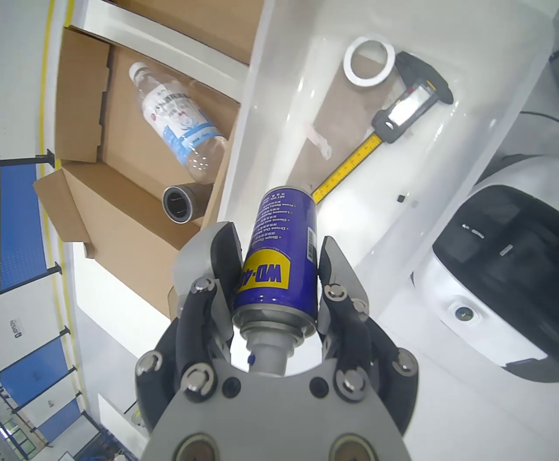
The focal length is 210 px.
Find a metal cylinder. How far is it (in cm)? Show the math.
Position in the image: (178, 204)
Edge pixels: (185, 184), (191, 220)
Apparent span = sqrt((191 - 185)^2 + (220 - 184)^2) = 36 px
Real span ≈ 4.8 cm
Distance = focal length * real span / apparent span = 210 * 4.8 / 36 = 28.0 cm
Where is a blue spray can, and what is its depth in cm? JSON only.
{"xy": [282, 256], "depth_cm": 11.2}
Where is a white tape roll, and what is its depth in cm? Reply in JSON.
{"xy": [368, 60], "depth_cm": 20.8}
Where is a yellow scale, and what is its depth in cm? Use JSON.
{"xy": [405, 114], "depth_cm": 20.5}
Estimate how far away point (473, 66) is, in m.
0.181
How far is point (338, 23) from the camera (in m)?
0.207
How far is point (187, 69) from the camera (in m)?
0.278
